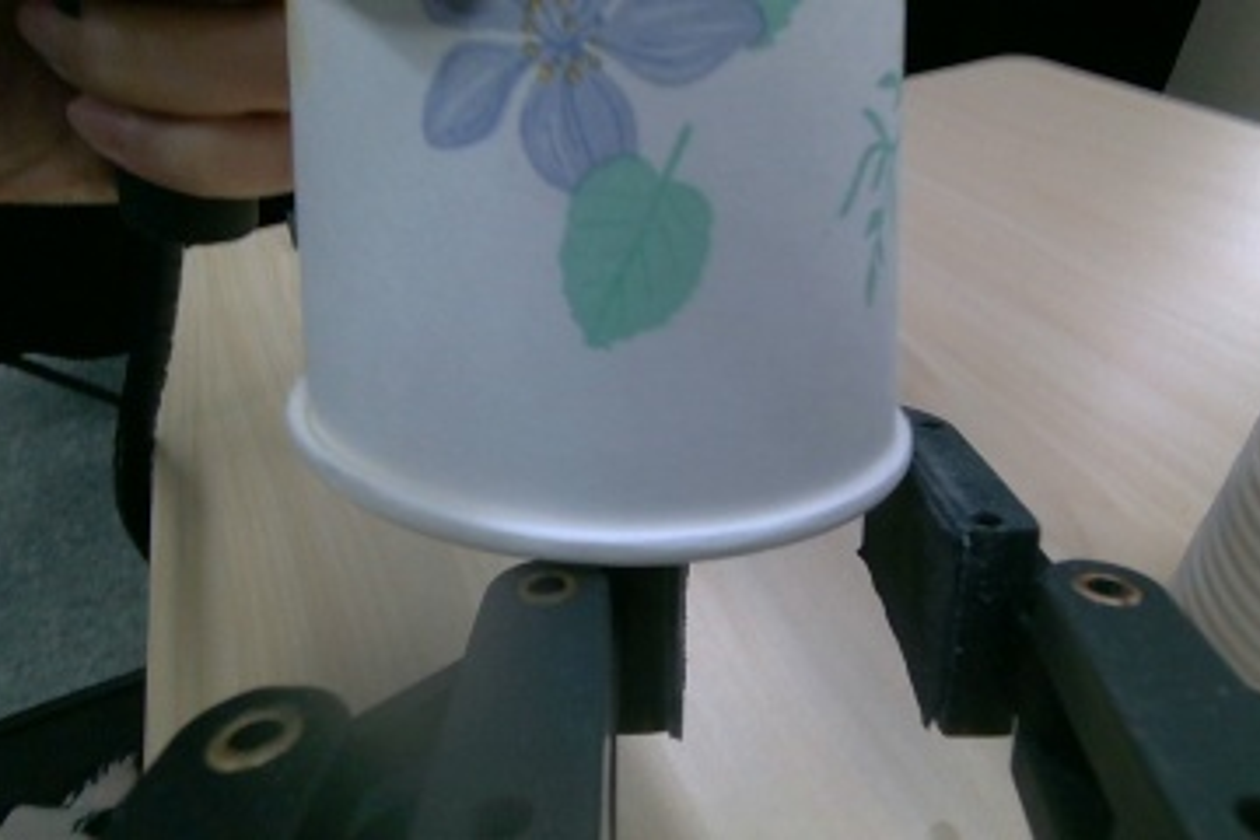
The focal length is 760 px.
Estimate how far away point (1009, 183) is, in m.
0.403
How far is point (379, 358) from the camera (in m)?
0.069
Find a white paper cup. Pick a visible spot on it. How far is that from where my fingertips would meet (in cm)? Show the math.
Where the fingertips would meet: at (772, 478), depth ≈ 11.2 cm
White paper cup: at (596, 393), depth ≈ 6.7 cm
Forward = object depth − fingertip depth = 6.7 − 11.2 = -4.5 cm
Right of the fingertips ≈ -1.9 cm
Down from the fingertips ≈ -1.1 cm
Straight-line distance = √(forward² + right² + down²) = √((-4.5)² + (-1.9)² + (-1.1)²) = 5.0 cm
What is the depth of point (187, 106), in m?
0.135
